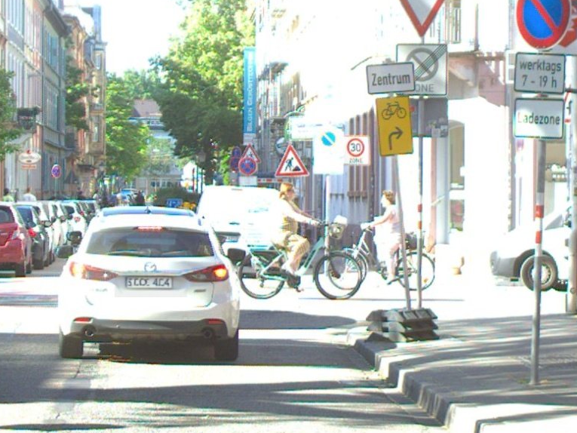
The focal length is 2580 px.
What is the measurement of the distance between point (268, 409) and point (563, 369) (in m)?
2.96

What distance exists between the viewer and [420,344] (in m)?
27.3

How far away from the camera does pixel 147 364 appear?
25289mm

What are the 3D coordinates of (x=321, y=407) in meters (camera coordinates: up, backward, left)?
(-1.51, -20.59, -0.26)

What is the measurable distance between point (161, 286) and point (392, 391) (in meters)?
3.62

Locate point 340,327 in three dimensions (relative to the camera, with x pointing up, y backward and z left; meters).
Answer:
(-1.37, -32.23, -0.65)

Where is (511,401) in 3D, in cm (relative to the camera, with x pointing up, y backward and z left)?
(-136, -1922, -164)

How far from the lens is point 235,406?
20453 mm

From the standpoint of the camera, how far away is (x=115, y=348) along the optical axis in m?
25.5

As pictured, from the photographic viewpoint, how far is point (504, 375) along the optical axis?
2157 cm

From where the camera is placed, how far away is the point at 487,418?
18.1 metres

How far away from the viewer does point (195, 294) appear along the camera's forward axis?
25.2 metres

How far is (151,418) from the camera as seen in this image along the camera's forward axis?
1917 cm

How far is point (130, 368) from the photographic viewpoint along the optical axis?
80.4 feet
